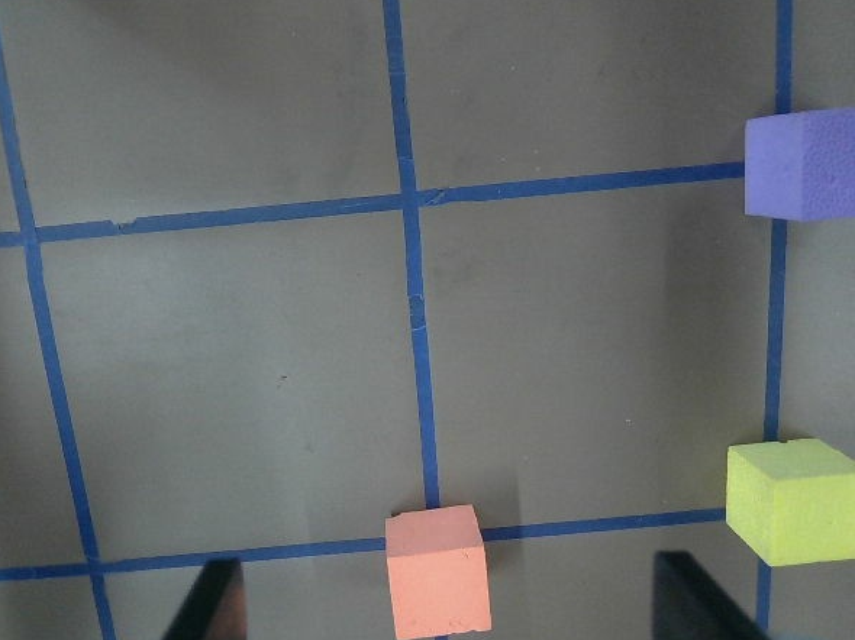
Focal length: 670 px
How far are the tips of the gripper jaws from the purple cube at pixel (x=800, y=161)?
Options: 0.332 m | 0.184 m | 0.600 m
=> 0.332 m
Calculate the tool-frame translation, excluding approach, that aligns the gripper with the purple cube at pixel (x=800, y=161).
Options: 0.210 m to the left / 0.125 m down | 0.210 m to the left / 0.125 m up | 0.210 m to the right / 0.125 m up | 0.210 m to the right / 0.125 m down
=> 0.210 m to the right / 0.125 m up
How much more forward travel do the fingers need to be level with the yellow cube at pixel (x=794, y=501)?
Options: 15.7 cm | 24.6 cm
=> 24.6 cm
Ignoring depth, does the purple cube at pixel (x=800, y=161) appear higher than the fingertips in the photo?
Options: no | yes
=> yes
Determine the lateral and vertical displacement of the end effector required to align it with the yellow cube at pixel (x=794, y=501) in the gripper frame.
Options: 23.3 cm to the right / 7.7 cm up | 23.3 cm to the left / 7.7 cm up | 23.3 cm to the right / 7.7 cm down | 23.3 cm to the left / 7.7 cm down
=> 23.3 cm to the right / 7.7 cm down
